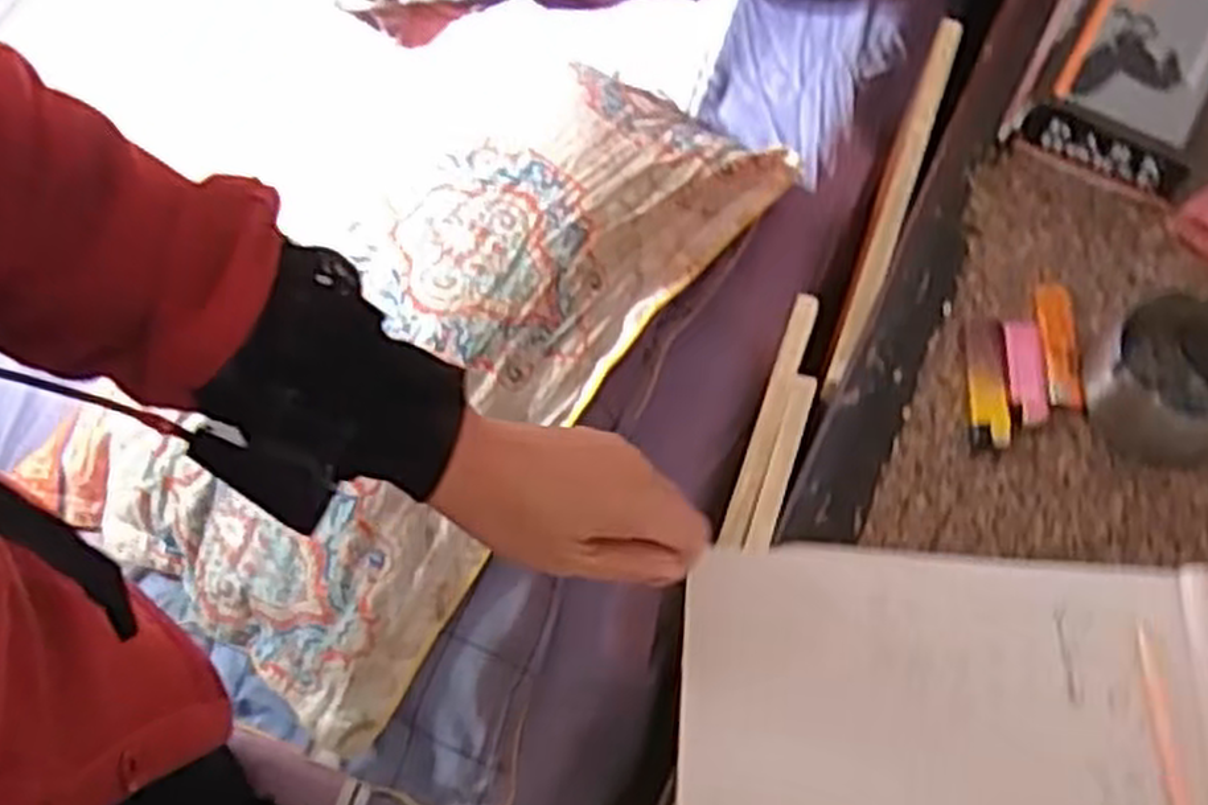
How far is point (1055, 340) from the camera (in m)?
0.615
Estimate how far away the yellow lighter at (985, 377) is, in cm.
61.3
